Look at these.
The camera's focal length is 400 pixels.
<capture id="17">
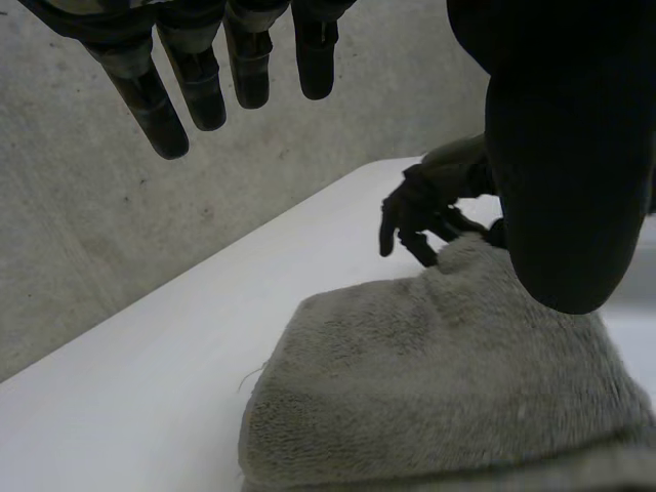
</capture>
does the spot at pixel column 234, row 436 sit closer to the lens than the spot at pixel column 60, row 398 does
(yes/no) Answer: yes
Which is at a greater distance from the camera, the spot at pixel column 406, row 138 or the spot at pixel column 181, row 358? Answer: the spot at pixel column 406, row 138
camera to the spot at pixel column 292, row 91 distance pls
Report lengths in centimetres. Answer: 83.2 centimeters
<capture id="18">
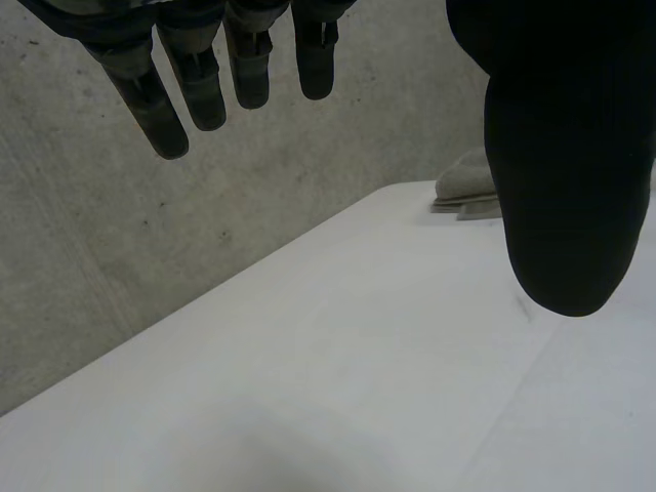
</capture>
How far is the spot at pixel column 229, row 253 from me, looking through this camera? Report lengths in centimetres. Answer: 73.2 centimeters
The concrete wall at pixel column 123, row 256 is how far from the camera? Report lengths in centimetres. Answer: 61.7 centimeters
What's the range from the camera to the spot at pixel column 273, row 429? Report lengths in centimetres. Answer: 33.1 centimeters
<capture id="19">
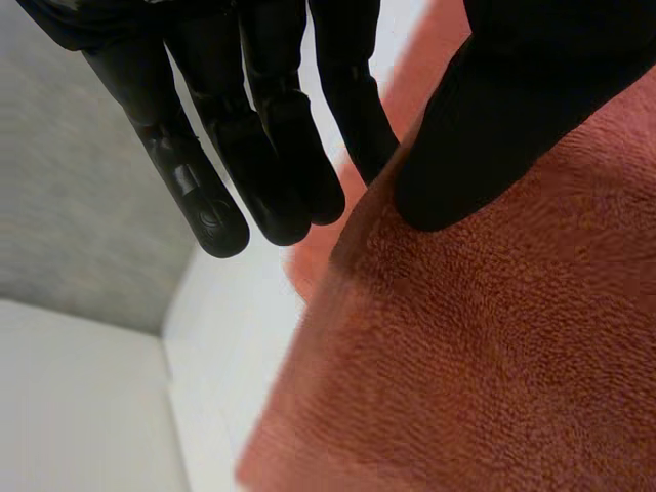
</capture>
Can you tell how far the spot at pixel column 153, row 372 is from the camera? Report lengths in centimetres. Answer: 53.0 centimeters
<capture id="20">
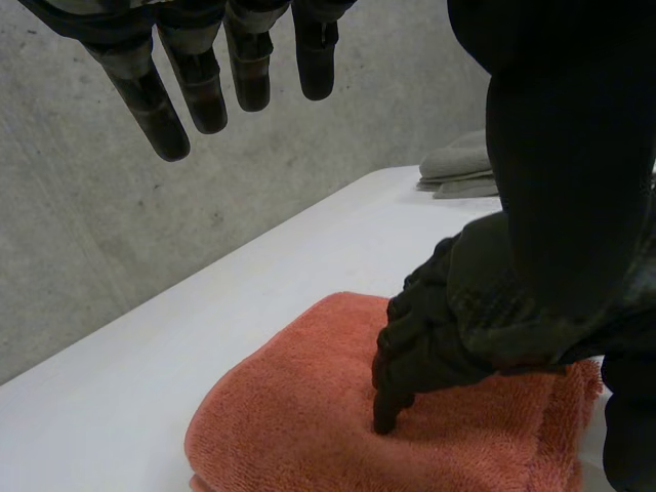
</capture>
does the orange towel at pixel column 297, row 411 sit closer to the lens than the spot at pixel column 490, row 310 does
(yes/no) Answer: no
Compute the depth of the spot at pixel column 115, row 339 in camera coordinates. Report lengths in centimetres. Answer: 57.5 centimeters
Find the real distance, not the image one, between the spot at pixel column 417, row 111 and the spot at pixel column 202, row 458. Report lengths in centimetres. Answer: 107.0 centimeters
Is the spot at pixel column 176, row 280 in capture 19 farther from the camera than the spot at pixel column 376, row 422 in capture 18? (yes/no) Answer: yes
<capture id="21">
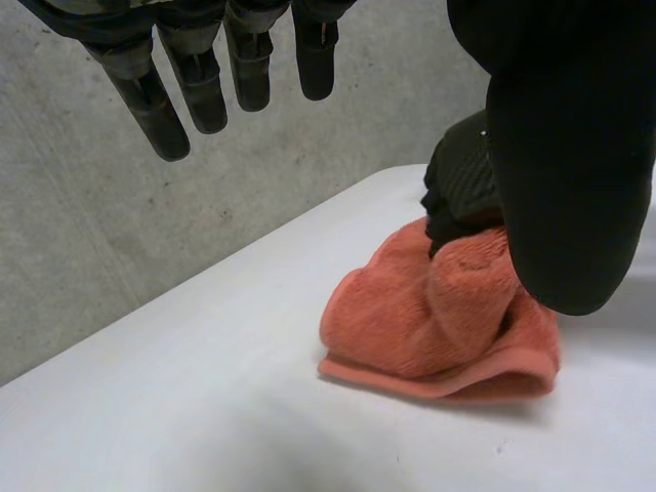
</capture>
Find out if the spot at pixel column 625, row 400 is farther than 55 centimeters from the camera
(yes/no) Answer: no
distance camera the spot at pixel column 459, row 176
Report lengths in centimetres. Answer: 24.8 centimeters
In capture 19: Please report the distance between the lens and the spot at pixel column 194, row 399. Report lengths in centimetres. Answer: 42.5 centimeters
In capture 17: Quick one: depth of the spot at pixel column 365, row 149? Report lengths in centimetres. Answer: 99.2 centimeters
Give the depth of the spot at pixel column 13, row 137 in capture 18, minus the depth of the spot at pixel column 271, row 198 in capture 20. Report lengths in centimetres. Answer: -31.5 centimeters
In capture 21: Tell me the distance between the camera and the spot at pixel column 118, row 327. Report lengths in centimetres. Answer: 62.2 centimeters
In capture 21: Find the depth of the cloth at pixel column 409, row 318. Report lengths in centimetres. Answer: 28.7 centimeters
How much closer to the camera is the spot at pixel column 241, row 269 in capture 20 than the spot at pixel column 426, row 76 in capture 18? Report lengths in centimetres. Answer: 41.3 centimeters
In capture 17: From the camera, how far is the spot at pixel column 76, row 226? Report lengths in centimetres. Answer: 59.2 centimeters
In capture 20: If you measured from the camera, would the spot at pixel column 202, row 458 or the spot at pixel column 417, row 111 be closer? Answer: the spot at pixel column 202, row 458
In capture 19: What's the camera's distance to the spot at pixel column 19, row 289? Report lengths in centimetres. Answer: 55.8 centimeters
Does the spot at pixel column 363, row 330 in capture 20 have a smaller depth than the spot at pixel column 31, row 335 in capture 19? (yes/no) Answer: yes
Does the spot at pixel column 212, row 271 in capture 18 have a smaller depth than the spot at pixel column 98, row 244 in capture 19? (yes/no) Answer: no
